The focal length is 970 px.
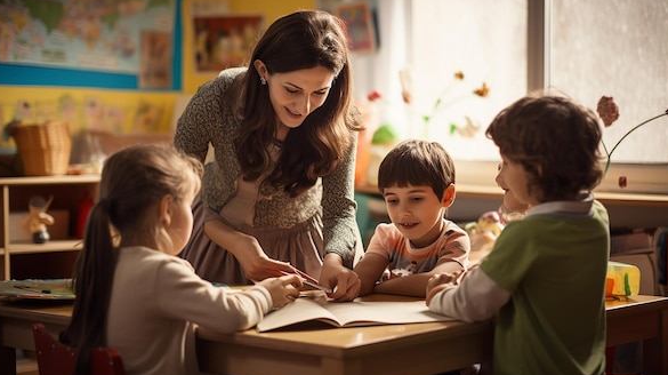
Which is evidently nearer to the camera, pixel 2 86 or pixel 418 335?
pixel 418 335

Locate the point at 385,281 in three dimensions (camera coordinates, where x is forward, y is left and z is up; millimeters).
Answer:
(2215, -117, -215)

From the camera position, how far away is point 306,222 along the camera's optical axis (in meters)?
2.51

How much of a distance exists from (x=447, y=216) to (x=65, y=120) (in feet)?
5.96

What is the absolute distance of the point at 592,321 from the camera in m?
1.84

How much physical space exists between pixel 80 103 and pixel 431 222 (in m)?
2.74

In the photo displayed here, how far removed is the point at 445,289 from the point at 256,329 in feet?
1.28

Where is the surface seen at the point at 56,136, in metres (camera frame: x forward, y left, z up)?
(4.13, 1.18, 0.22)

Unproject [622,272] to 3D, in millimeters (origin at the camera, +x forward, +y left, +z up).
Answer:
(2195, -652, -192)

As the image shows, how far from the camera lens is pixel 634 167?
138 inches

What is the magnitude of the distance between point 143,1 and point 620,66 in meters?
2.36

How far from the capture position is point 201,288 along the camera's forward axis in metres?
1.74

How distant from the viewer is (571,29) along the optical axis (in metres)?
3.71

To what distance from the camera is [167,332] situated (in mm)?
1780

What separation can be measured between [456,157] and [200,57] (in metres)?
1.47

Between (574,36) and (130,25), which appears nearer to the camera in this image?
(574,36)

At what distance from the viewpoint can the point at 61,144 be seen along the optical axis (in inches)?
164

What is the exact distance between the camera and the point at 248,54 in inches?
95.7

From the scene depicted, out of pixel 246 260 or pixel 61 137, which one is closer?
pixel 246 260

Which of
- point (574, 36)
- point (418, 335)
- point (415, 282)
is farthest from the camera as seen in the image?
point (574, 36)

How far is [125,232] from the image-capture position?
1829 mm

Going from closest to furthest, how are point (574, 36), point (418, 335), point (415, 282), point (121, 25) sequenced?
point (418, 335) → point (415, 282) → point (574, 36) → point (121, 25)

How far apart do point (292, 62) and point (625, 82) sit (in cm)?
175
